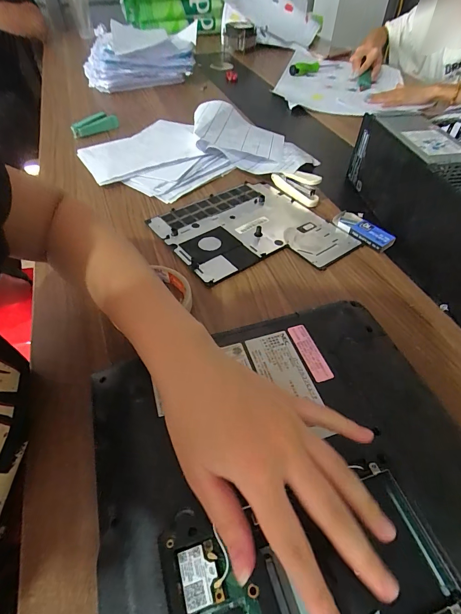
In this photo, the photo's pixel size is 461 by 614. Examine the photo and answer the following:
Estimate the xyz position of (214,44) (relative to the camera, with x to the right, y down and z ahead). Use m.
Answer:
(-0.064, -1.025, 1.242)

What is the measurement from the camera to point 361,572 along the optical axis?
16.4cm

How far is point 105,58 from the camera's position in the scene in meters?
0.815

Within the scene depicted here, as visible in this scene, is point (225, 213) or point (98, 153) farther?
point (98, 153)

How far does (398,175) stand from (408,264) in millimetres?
122

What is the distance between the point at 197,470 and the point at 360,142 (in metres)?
0.503

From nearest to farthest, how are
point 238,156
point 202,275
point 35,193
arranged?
point 35,193 < point 202,275 < point 238,156

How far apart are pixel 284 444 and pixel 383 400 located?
0.119 metres

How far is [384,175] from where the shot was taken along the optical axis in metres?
0.458

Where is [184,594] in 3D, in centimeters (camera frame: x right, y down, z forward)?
(-2.7, 16.5, 18.3)

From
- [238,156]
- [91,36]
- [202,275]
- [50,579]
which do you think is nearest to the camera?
[50,579]

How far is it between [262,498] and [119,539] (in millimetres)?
103

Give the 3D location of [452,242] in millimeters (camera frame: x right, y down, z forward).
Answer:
(272, -79, 390)

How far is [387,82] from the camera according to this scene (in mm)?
827

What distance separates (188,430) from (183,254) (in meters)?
0.264

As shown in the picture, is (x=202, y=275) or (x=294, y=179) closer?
(x=202, y=275)

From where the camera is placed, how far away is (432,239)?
1.327 feet

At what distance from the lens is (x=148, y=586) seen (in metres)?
0.180

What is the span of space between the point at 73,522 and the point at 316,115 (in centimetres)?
85.0

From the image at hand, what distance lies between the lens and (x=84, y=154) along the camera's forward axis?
57.6 centimetres

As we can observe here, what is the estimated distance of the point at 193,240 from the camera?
42.2 centimetres

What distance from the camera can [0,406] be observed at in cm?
21.9

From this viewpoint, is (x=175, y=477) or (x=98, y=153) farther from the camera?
(x=98, y=153)
